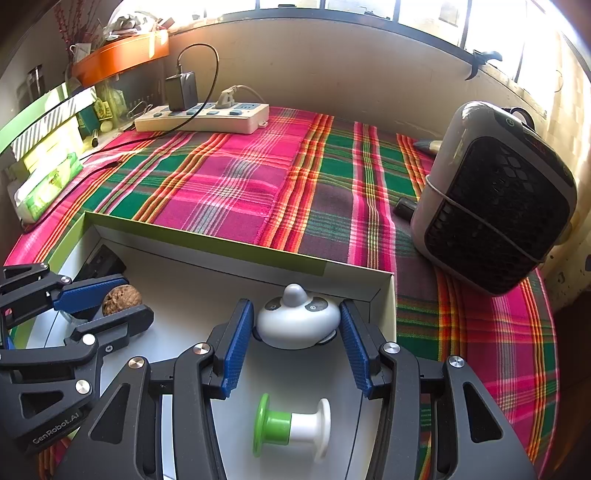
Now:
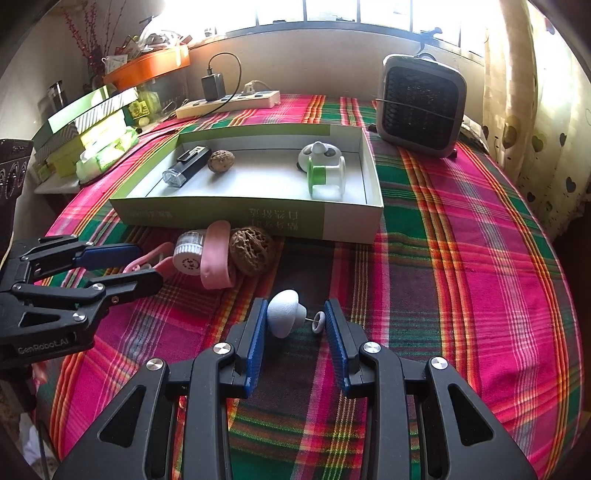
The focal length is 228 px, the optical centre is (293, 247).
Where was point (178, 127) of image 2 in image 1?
[127, 153]
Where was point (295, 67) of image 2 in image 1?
[299, 70]
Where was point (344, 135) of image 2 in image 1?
[353, 282]
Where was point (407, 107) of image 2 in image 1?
[482, 221]
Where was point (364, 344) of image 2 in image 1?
on the gripper
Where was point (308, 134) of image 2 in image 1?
[280, 267]
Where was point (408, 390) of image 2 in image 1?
on the gripper
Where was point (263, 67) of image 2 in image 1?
[257, 64]
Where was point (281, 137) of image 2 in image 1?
[229, 261]
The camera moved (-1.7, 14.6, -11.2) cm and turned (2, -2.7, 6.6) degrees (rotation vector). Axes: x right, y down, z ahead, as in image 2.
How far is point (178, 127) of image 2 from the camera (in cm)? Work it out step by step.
In image 1: (127, 153)
Lens distortion: too large to triangulate
Estimated depth: about 38.7 cm
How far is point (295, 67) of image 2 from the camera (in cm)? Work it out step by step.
In image 1: (299, 70)
Lens distortion: too large to triangulate
Estimated depth: about 47.4 cm
